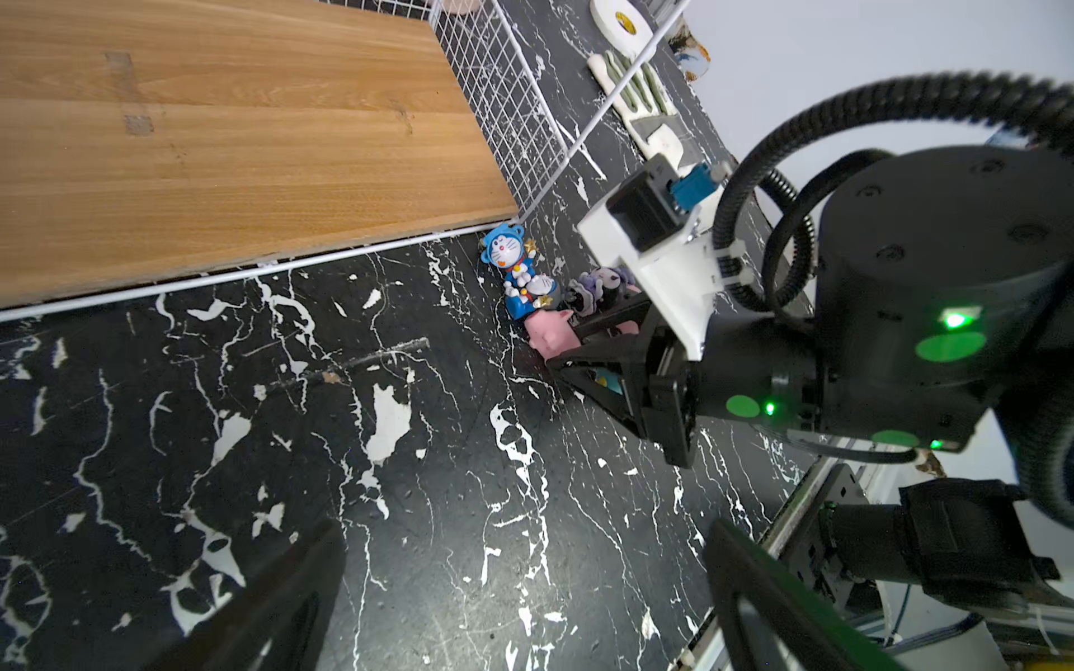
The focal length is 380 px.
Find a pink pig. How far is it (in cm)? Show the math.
Position in the image: (554, 339)
Edges: (530, 338), (570, 327)
Size in pixels = sqrt((570 - 530)^2 + (338 - 327)^2) = 41 px
Real size: about 3.0 cm
Depth = focal length * real size / size in pixels = 380 * 3.0 / 41 = 27.8 cm
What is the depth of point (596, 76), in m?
0.48
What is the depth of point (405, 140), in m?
0.28
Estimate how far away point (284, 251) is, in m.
0.21
